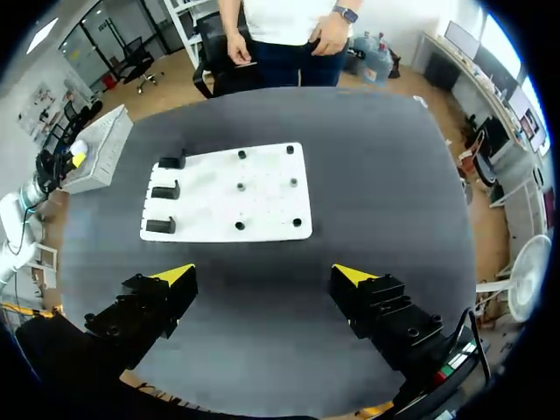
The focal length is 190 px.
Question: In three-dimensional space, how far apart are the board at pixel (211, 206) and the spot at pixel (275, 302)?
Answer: 17.3 cm.

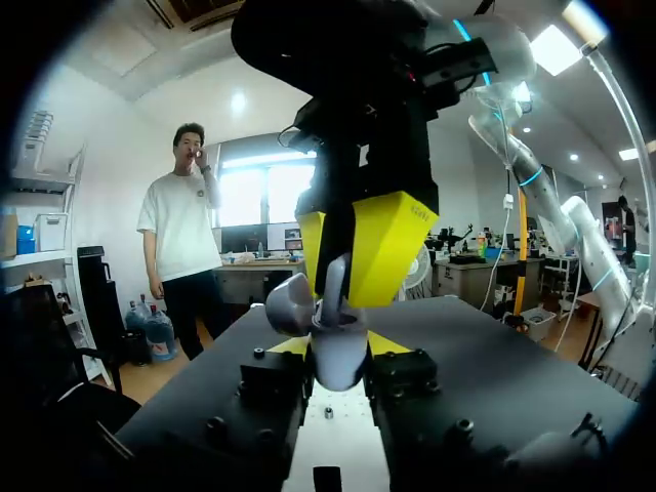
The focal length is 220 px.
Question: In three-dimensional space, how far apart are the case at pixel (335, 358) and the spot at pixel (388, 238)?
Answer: 5.6 cm.

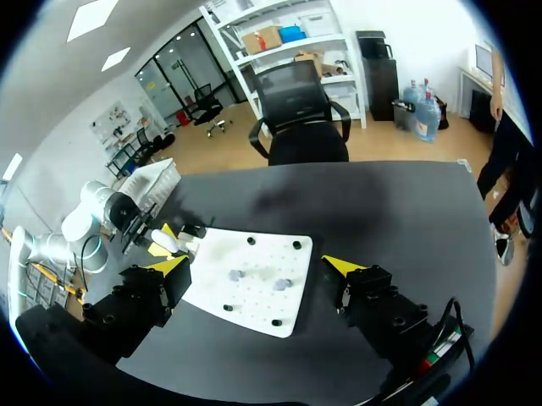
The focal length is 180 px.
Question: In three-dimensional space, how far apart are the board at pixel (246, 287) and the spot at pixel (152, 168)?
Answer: 62.3 cm.

